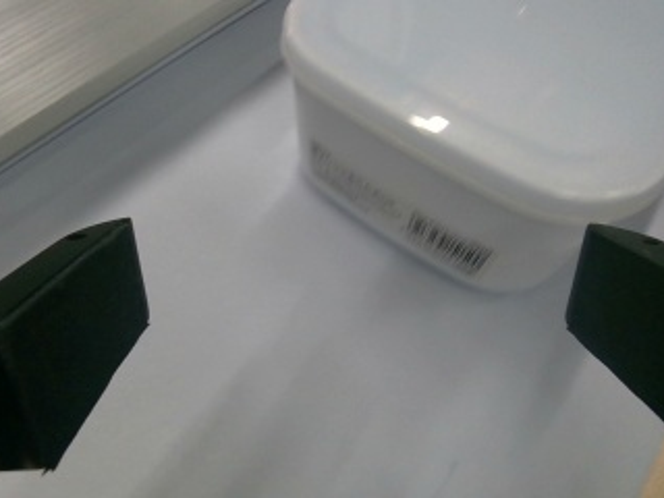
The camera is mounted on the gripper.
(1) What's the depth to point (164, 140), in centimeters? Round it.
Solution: 19
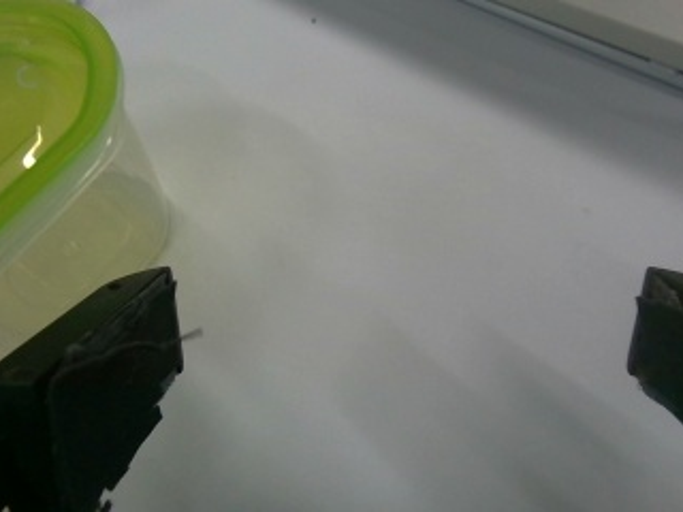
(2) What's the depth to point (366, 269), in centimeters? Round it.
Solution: 15
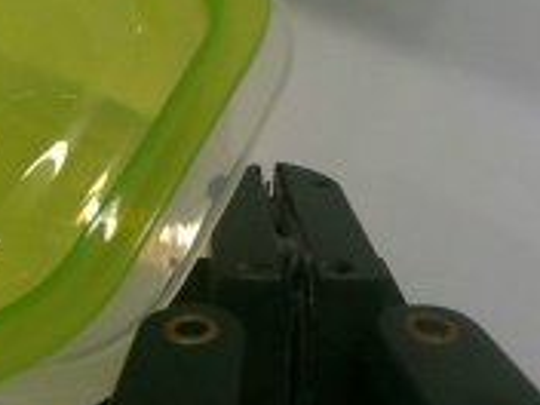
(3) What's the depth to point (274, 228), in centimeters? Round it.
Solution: 9
